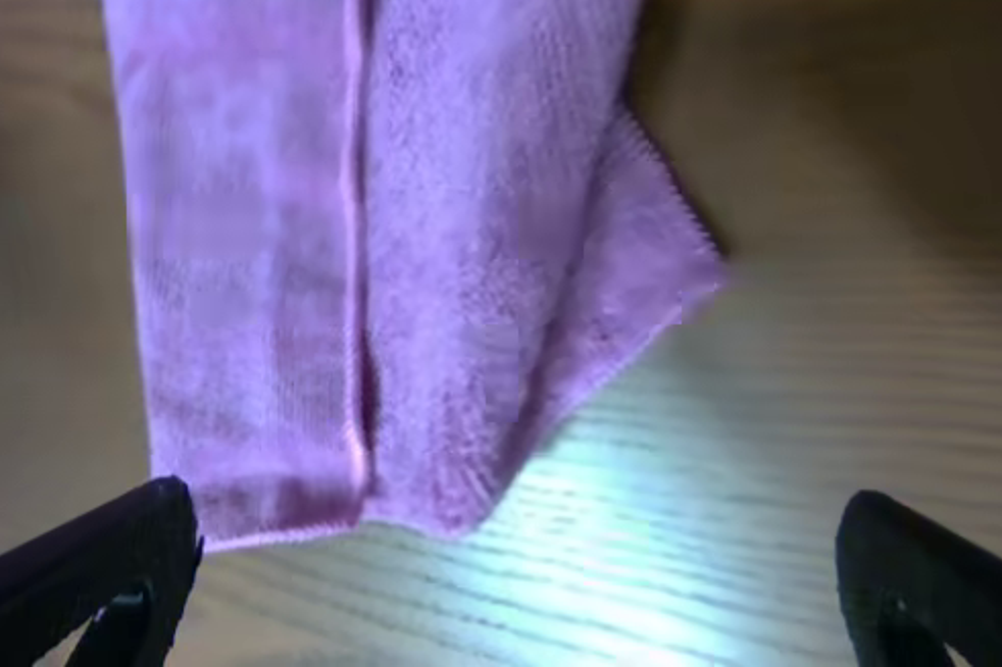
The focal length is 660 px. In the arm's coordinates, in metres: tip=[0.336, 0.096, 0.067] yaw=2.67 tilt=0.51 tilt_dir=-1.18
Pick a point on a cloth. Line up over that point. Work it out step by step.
Cloth: at (425, 249)
Spot straight below the gripper: (633, 407)
Gap right in the picture ≈ -0.058 m
Gap up in the picture ≈ 0.038 m
Picture right, in the arm's axes = (cos(yaw), sin(yaw)) = (cos(2.67), sin(2.67)) = (-0.891, 0.454)
Picture up, in the arm's axes = (-sin(yaw), cos(yaw)) = (-0.454, -0.891)
Move = gap right · picture right + gap up · picture up = -0.058 · (-0.891, 0.454) + 0.038 · (-0.454, -0.891) = (0.034, -0.060) m
Goal = tip + move = (0.336, 0.096) + (0.034, -0.060) = (0.370, 0.036) m
Length of the move = √(0.034² + (-0.060)²) = 0.069 m
Lined up before moving (within 0.02 m)? 0.069 ≥ 0.02, so no
